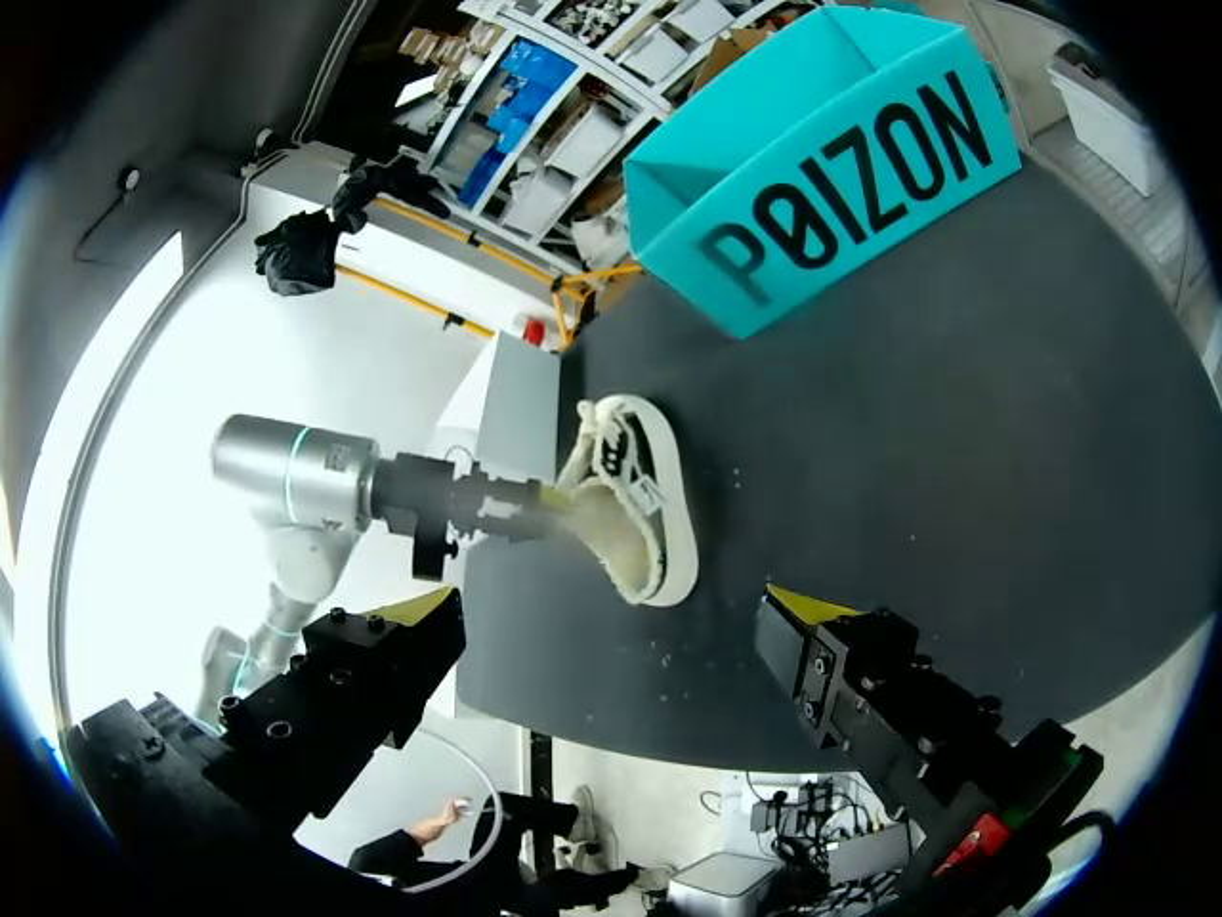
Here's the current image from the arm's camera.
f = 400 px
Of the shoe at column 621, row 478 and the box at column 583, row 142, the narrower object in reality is the shoe.
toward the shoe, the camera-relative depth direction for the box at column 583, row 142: closer
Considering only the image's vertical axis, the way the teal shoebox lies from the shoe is up.
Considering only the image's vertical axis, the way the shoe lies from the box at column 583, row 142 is down.
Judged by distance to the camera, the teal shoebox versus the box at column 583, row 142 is closer.
